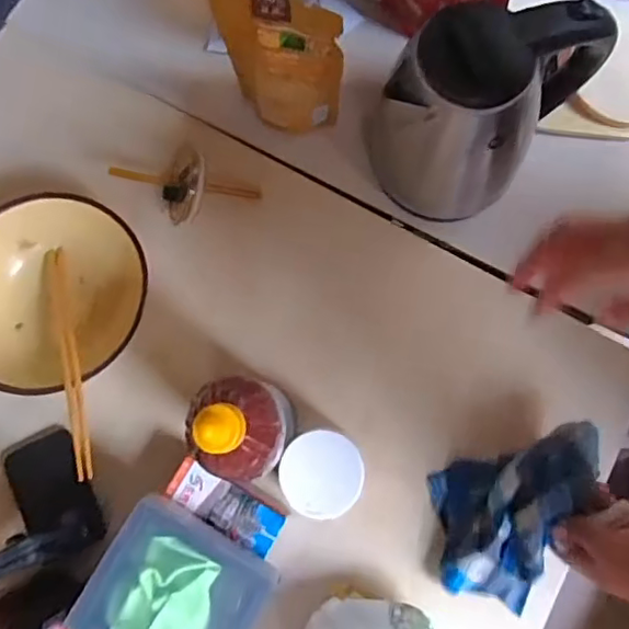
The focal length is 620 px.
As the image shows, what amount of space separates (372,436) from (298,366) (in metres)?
0.10

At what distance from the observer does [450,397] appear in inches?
24.50

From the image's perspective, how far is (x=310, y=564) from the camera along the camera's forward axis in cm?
59.6

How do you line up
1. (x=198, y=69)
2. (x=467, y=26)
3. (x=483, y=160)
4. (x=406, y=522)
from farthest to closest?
(x=198, y=69) → (x=406, y=522) → (x=483, y=160) → (x=467, y=26)

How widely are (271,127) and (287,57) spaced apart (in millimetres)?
106

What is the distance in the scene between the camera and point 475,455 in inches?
23.93

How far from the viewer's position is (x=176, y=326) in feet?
2.08

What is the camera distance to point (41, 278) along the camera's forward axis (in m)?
0.64

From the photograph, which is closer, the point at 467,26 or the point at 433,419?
the point at 467,26

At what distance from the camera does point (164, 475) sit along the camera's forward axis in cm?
61.5

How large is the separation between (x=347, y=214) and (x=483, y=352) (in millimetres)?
202

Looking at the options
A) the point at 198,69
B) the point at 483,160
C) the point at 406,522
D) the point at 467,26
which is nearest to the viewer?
the point at 467,26

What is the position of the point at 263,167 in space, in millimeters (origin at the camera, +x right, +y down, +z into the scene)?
(-53, -157, 653)

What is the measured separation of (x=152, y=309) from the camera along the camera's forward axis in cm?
63.5

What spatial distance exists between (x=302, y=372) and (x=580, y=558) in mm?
296

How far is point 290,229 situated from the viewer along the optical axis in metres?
0.65

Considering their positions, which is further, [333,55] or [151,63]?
[151,63]

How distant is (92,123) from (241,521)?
0.46 meters

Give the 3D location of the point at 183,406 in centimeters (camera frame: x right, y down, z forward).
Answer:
(-12.5, 8.7, 62.3)

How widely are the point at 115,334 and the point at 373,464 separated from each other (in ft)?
0.90

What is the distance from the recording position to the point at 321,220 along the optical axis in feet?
2.14

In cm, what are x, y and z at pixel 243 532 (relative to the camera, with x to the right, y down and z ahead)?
(-5.9, 18.6, 55.8)

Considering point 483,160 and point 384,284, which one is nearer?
point 483,160
